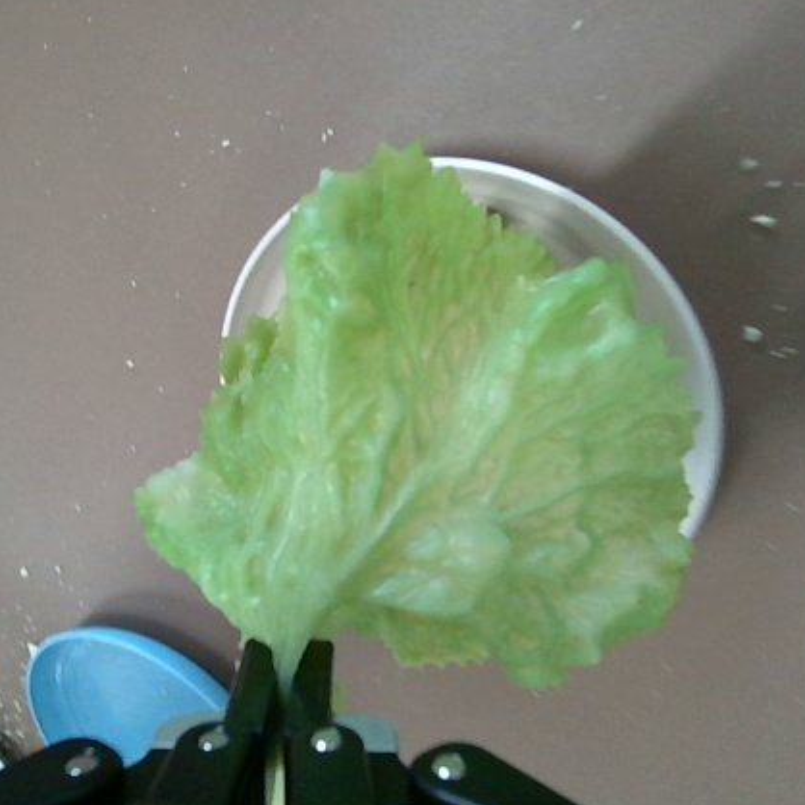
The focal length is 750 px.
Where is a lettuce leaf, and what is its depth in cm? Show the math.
Pixel: (438, 465)
Endpoints: (226, 341), (674, 594)
Apparent size = √((674 − 226)² + (594 − 341)²) = 515 px
Physical size ≈ 10.2 cm
Depth = focal length × physical size / apparent size = 750 × 10.2 / 515 = 14.9 cm
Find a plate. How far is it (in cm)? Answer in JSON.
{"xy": [112, 686], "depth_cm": 49.0}
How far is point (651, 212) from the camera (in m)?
0.25
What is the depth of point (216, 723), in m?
0.12
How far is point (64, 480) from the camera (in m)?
0.44
